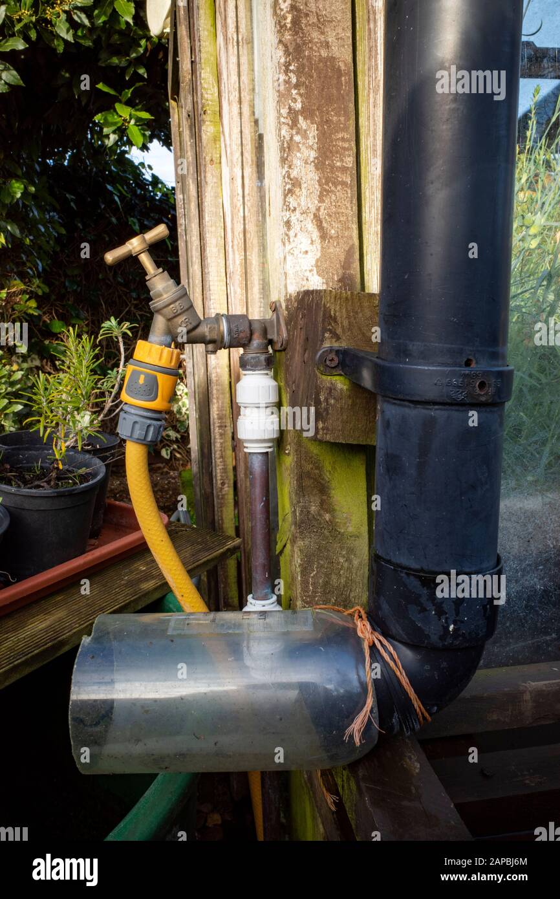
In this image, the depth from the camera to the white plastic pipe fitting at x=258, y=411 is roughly 73 centimeters.
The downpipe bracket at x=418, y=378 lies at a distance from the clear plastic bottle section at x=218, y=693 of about 27 centimeters.
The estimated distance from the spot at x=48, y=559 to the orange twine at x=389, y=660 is 57 centimeters.
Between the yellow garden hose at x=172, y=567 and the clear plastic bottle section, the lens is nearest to the clear plastic bottle section.
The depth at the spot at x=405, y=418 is 57 centimeters.
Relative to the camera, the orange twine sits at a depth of 59 centimeters.
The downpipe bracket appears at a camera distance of 56 centimeters.
